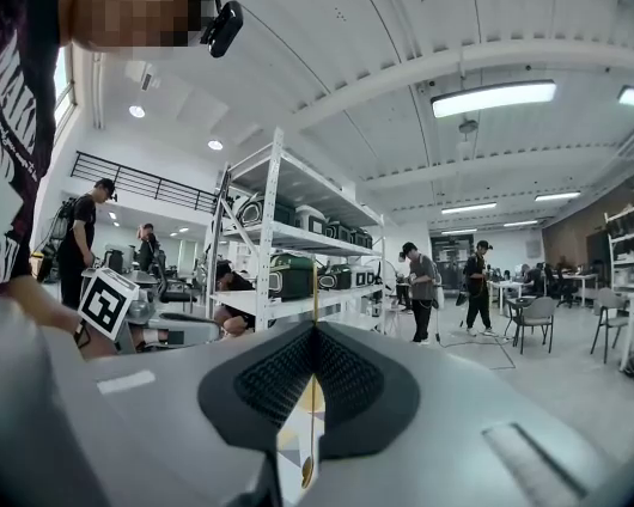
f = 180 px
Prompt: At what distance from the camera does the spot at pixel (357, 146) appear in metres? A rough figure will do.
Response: 2.2 m

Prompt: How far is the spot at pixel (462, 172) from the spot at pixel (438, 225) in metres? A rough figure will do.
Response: 2.9 m

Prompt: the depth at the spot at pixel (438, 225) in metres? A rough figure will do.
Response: 4.7 m

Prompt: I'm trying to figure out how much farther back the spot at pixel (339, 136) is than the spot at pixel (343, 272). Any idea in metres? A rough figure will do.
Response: 0.3 m

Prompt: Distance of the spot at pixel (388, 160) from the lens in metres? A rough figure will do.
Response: 2.5 m

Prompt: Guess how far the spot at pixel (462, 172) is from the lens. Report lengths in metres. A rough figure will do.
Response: 2.2 m

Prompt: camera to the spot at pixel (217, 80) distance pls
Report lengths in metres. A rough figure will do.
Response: 1.0 m

